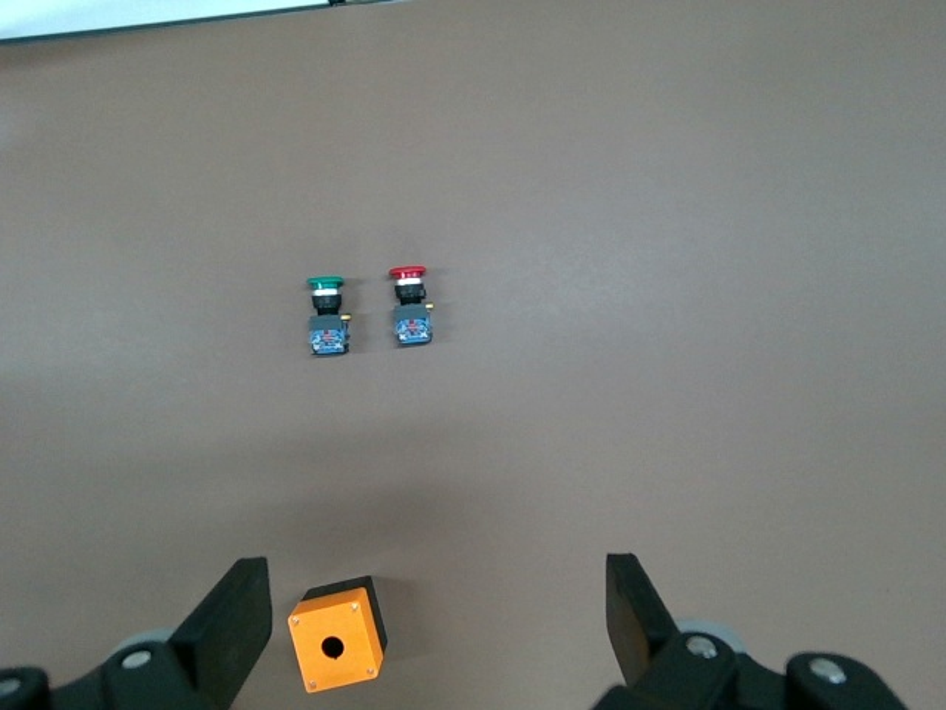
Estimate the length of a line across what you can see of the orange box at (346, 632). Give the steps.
Physical span ≈ 8.7 cm
Edges: (294, 645), (382, 624)
Apparent span = √((382 - 294)² + (645 - 624)²) = 90 px
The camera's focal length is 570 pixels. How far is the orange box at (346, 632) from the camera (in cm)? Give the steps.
Distance = focal length × physical span / apparent span = 570 × 8.7 / 90 = 55.1 cm
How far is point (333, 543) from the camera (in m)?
0.61
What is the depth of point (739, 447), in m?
0.60
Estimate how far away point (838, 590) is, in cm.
60.3
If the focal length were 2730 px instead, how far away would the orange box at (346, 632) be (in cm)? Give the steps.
Distance = focal length × physical span / apparent span = 2730 × 8.7 / 90 = 263.9 cm
